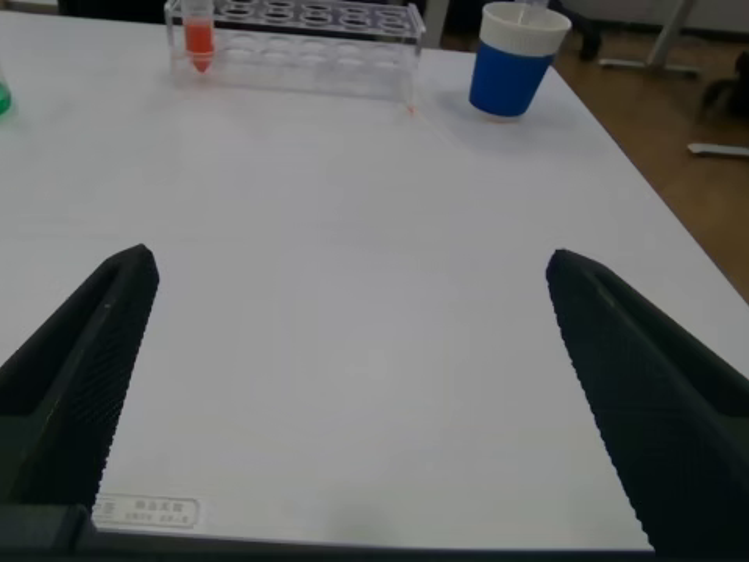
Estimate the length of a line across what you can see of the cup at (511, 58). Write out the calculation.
Physical size ≈ 6.6 cm
Endpoints: (480, 42), (543, 75)
Size in the image = √((543 - 480)² + (75 - 42)²) = 71 px
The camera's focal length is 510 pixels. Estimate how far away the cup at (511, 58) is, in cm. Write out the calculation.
Depth = focal length · physical size / size in the image = 510 · 6.6 / 71 = 47.4 cm
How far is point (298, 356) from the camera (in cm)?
27.5
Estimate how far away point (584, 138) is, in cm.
48.7
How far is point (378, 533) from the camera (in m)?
0.212
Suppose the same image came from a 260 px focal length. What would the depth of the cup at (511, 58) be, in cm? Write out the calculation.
Depth = focal length · physical size / size in the image = 260 · 6.6 / 71 = 24.2 cm
